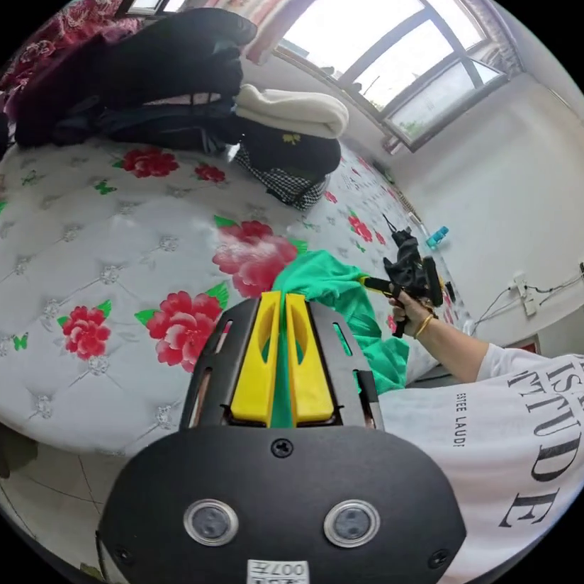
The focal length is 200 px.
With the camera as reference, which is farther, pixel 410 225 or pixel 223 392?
pixel 410 225

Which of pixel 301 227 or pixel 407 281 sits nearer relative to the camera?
pixel 301 227

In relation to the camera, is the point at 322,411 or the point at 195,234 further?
the point at 195,234

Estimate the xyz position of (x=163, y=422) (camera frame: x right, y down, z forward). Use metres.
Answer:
(-0.187, 0.189, 0.216)

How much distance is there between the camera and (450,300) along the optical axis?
140.3 cm

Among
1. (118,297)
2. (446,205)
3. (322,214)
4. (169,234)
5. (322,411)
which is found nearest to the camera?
(322,411)

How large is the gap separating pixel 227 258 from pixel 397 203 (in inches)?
72.04

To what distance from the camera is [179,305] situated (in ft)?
1.024

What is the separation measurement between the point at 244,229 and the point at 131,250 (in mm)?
258

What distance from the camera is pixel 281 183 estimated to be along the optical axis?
575 mm

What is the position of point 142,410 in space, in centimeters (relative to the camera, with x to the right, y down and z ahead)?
(-21.5, 17.0, 20.8)

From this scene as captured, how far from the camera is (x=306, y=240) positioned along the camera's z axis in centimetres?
57.7

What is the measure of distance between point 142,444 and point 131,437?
19 mm

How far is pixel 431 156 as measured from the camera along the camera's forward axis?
5.086 feet

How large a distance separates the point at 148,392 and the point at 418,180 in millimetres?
2619

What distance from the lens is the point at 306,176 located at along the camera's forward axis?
1.866ft

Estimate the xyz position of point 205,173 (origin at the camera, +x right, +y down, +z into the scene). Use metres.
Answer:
(-0.242, -0.335, 0.473)

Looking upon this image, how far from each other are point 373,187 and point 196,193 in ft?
4.612

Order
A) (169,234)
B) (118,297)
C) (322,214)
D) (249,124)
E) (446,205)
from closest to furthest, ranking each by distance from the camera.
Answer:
(118,297) < (169,234) < (249,124) < (322,214) < (446,205)

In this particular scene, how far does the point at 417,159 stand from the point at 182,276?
2.588 meters

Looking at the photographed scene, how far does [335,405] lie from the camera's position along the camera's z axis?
6.5 cm

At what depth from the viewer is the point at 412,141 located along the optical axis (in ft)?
4.484

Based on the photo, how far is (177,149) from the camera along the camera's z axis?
0.448 meters
